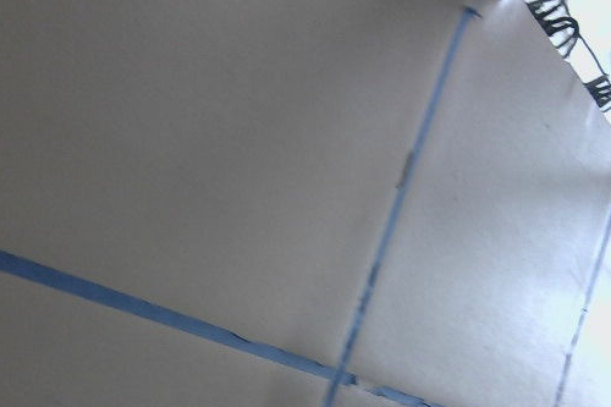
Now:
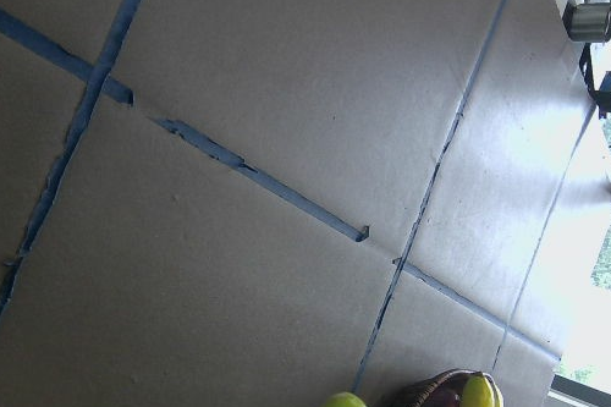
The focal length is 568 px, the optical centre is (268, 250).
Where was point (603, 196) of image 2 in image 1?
out of view
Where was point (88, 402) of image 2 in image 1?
out of view
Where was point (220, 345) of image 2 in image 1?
out of view
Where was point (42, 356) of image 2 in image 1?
out of view
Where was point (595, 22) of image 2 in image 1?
out of view
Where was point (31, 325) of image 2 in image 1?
out of view
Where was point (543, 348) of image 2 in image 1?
out of view
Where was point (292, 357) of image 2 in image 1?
out of view
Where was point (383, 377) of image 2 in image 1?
out of view
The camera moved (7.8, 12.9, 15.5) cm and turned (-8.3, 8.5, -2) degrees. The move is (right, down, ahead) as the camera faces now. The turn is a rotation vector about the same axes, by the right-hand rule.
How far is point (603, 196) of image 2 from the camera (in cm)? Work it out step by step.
Same point in image 1: out of view, so can't triangulate
Estimated depth ≈ 114.2 cm
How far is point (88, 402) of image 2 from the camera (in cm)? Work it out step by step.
Same point in image 1: out of view, so can't triangulate
Estimated depth ≈ 35.9 cm
